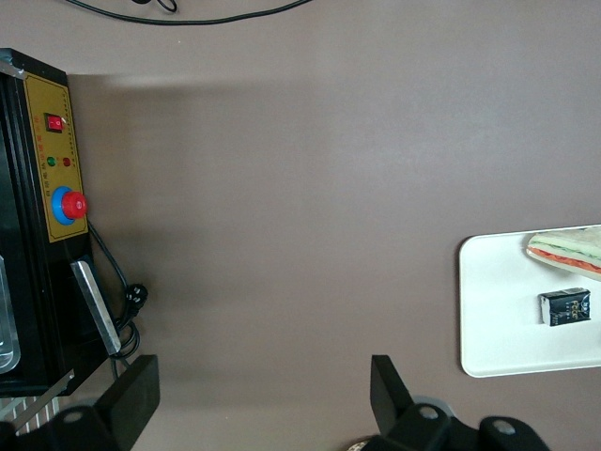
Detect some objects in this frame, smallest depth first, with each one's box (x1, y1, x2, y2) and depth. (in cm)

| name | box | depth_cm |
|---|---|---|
| sandwich | [527, 226, 601, 281] | 52.7 |
| small black box | [539, 288, 591, 326] | 59.8 |
| white rectangular tray | [459, 230, 601, 378] | 63.6 |

